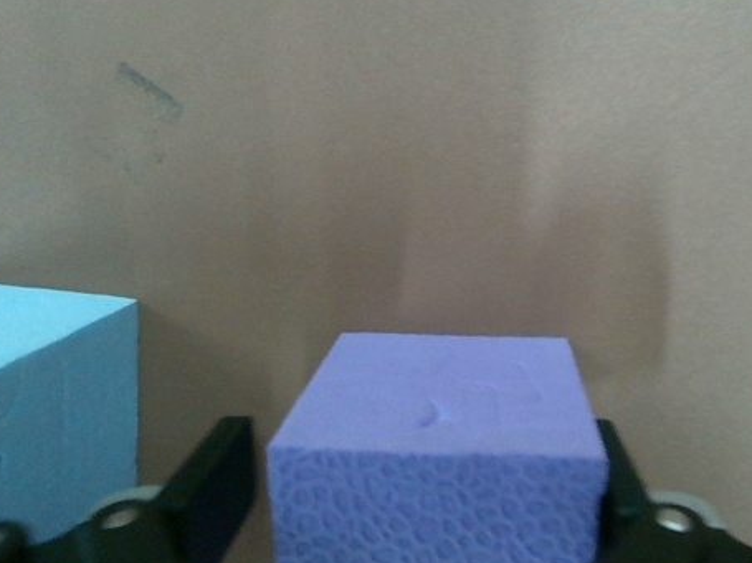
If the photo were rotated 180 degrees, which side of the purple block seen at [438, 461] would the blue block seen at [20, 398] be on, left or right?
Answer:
right
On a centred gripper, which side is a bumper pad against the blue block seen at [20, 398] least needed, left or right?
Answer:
right
